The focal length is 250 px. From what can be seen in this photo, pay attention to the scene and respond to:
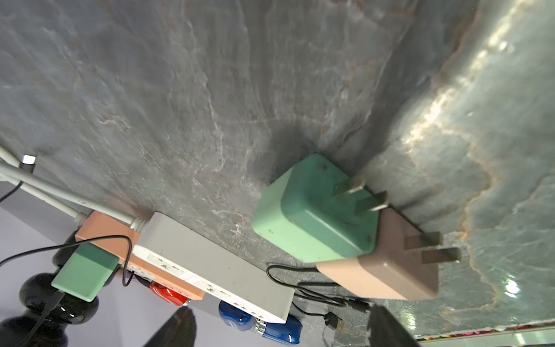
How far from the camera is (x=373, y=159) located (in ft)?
0.337

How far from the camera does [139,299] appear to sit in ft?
2.481

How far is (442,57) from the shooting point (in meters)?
0.070

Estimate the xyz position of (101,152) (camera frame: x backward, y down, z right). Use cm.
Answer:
(-18.0, -1.4, -12.3)

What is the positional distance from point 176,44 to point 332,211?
3.24 inches

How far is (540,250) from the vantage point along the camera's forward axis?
0.355 ft

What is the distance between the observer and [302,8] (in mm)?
72

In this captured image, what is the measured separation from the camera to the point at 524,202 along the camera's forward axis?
0.304ft

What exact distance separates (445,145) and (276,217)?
0.220ft

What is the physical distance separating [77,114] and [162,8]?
0.350ft

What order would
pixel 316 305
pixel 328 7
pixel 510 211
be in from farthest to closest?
1. pixel 316 305
2. pixel 510 211
3. pixel 328 7

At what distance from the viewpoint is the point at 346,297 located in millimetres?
234

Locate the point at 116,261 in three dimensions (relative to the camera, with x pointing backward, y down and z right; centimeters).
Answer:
(-28.5, 9.2, -17.9)

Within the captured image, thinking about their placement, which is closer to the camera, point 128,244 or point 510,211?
point 510,211

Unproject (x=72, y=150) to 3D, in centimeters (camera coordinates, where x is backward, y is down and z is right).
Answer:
(-19.3, -1.6, -15.4)

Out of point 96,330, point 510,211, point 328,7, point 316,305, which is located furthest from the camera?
point 96,330

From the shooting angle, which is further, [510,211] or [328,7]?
[510,211]

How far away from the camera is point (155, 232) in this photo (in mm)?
220

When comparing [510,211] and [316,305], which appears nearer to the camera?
[510,211]

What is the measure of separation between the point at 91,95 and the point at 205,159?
0.066 metres

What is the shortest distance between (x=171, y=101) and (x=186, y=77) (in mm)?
18

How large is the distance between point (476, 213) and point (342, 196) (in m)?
0.057

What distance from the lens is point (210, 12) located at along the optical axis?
0.269ft
